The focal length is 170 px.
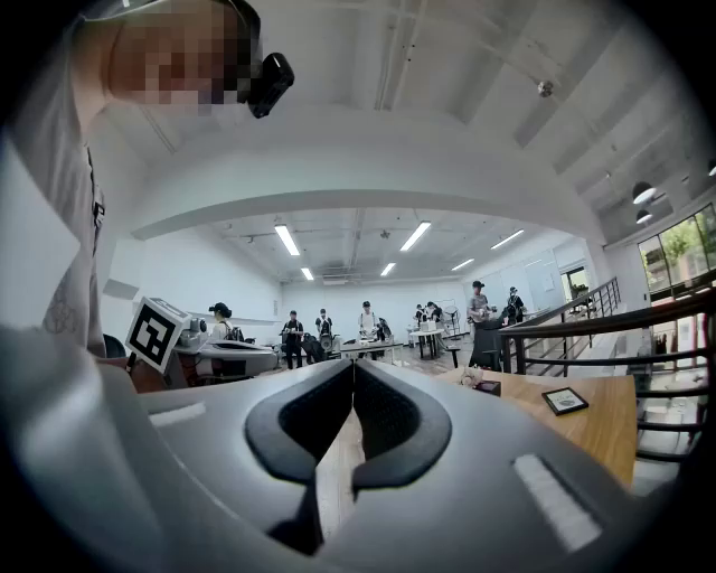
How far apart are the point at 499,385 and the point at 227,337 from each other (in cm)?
262.5

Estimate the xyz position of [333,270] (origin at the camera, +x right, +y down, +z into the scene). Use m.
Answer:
(-0.861, -0.359, 5.945)

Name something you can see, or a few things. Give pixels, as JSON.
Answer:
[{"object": "table", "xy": [589, 425]}, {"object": "black tablet", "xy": [564, 400]}]

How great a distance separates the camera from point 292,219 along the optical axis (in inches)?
134.89

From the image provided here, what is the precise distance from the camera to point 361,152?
1257mm

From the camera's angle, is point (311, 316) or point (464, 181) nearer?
point (464, 181)

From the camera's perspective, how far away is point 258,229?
3404 mm

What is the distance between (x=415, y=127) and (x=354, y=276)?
15.998 ft

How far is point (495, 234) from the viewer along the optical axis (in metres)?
5.04

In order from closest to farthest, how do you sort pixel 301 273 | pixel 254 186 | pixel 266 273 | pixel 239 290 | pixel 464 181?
pixel 254 186 < pixel 464 181 < pixel 239 290 < pixel 266 273 < pixel 301 273

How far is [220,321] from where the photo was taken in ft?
5.87

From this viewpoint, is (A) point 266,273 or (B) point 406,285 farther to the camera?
(B) point 406,285

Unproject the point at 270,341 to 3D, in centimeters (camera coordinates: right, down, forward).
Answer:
(-283.0, 198.4, 490.3)

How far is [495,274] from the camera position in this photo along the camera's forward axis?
5.31m

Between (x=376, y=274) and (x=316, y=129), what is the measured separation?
16.574 ft

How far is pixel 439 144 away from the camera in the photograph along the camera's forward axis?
1446mm

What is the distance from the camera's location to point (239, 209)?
3.726 feet

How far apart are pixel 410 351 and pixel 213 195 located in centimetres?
601.6
